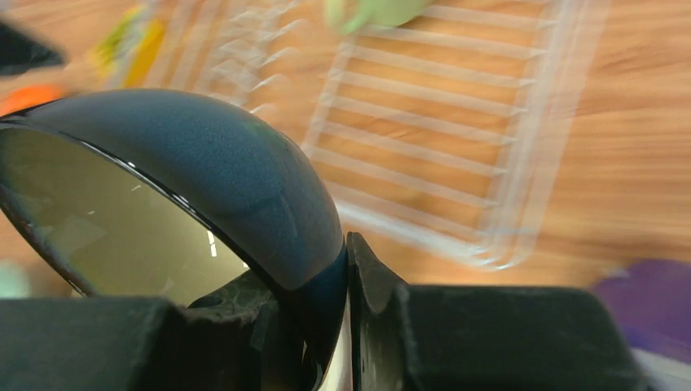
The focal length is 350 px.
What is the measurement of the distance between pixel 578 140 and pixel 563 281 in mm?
131

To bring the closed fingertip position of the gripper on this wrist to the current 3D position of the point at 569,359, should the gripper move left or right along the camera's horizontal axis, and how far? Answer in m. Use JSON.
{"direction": "right", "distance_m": 0.026}

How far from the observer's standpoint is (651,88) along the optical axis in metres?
0.315

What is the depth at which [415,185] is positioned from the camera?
0.358m

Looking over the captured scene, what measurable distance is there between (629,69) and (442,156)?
18.6 centimetres

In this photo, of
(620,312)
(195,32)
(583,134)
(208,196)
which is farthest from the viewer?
(195,32)

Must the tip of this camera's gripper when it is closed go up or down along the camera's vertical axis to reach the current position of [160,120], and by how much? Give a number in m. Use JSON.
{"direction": "up", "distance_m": 0.036}

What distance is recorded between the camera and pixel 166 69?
0.484 m

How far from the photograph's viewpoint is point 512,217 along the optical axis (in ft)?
1.071

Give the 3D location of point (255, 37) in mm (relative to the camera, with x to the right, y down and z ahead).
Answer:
(-112, -203, 451)

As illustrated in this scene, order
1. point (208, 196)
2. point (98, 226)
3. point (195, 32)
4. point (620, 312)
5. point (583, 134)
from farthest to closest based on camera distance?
point (195, 32), point (583, 134), point (620, 312), point (98, 226), point (208, 196)

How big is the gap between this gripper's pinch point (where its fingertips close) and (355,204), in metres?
0.224

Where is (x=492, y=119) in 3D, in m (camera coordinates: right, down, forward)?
(0.151, -0.074, 0.349)

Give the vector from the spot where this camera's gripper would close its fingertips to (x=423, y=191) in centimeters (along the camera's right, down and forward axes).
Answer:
(8.8, -2.0, 20.5)

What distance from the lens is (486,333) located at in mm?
32

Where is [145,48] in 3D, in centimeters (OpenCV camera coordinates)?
(-26.9, -19.8, 47.3)

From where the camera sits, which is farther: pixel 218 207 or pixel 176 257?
pixel 176 257

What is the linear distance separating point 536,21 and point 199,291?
1.303 ft

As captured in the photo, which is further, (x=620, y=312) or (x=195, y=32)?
(x=195, y=32)

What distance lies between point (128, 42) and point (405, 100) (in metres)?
0.385

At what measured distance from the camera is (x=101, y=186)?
0.133 m

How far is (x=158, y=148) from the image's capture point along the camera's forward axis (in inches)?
3.12

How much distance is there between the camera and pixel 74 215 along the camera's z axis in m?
0.141

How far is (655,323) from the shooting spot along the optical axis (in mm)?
214

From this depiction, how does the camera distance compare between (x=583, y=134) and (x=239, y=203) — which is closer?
(x=239, y=203)

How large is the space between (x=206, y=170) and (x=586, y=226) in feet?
1.114

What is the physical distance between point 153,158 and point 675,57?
1.424ft
